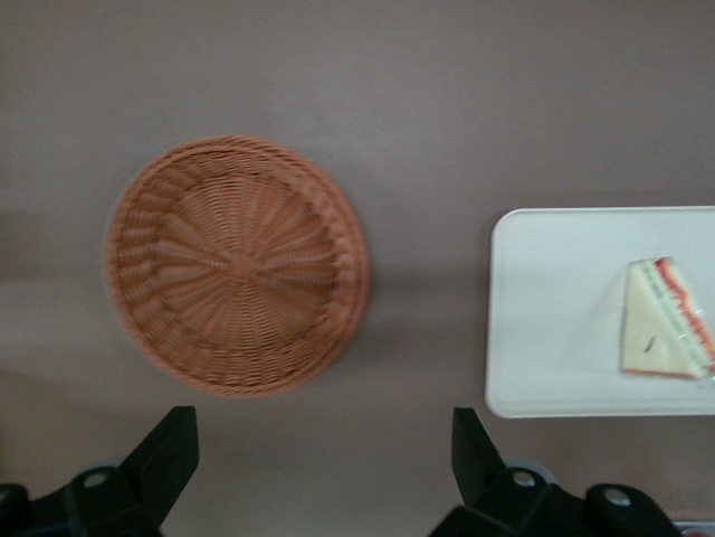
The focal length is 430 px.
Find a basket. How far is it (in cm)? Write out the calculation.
Pixel: (237, 260)
Opposite edges: (106, 266), (366, 266)
Size in pixels = 366 - 106 = 260 px
Real size ~ 28.8 cm
Depth = focal length * real size / size in pixels = 430 * 28.8 / 260 = 47.6 cm
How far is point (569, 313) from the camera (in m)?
0.534
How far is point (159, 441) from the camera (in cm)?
12.3
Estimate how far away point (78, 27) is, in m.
0.484
